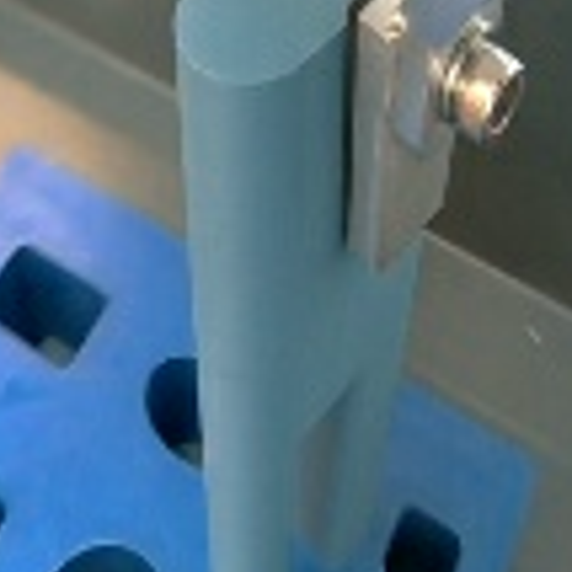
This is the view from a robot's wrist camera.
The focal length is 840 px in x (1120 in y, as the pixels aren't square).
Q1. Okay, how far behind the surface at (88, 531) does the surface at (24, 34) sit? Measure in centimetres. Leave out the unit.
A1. 17.8

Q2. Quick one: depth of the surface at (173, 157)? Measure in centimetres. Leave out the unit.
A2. 41.9

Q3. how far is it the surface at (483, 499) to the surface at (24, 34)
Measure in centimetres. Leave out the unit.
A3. 31.2

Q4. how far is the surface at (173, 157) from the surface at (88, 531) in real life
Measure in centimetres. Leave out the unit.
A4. 18.0

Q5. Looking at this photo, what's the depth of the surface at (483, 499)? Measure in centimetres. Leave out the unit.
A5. 28.8

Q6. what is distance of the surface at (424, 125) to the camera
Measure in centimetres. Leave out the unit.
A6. 12.2

